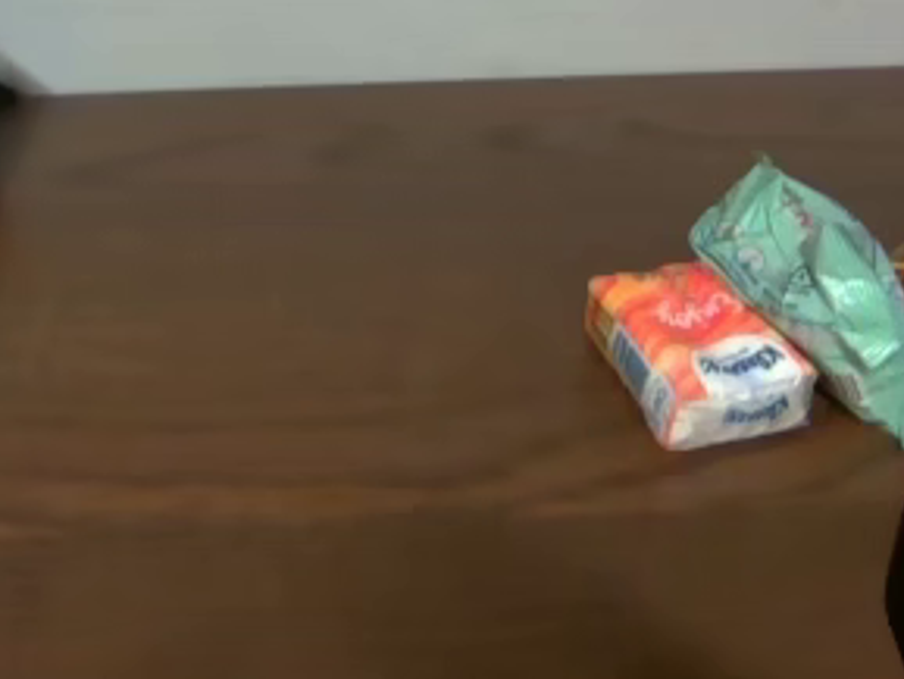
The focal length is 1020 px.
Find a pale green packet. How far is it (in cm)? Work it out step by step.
Pixel: (796, 255)
Edge pixels: (795, 340), (883, 255)
Size in pixels = √((883 - 795)² + (340 - 255)²) = 122 px
True size ≈ 4.3 cm
Depth = focal length × true size / size in pixels = 1020 × 4.3 / 122 = 36.0 cm
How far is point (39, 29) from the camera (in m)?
0.58
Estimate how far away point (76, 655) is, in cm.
28.3
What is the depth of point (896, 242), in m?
0.46
